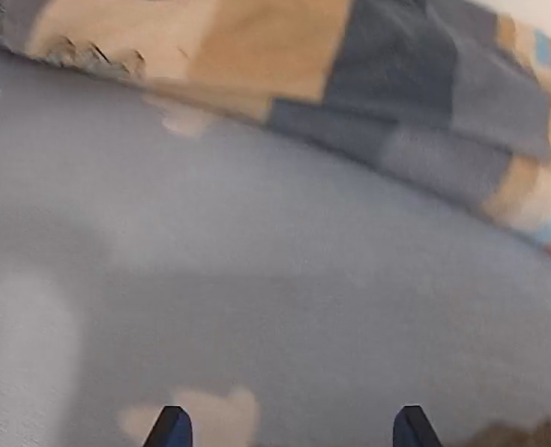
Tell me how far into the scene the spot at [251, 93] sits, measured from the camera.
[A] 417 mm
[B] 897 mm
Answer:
[A] 417 mm
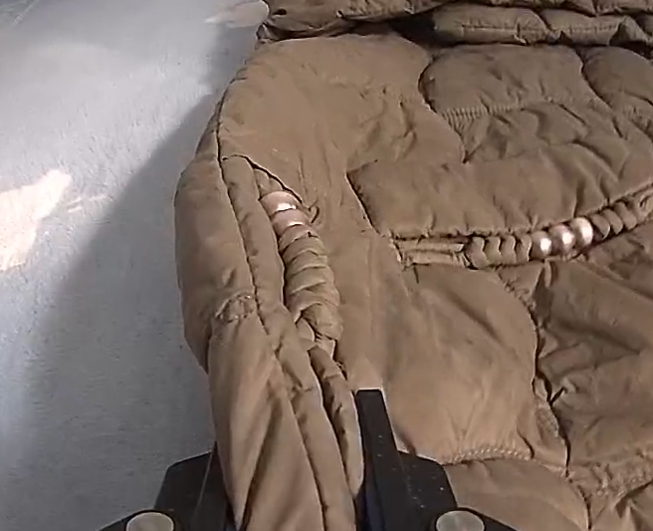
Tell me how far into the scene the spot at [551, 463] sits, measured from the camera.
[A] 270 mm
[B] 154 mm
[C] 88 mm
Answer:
[B] 154 mm
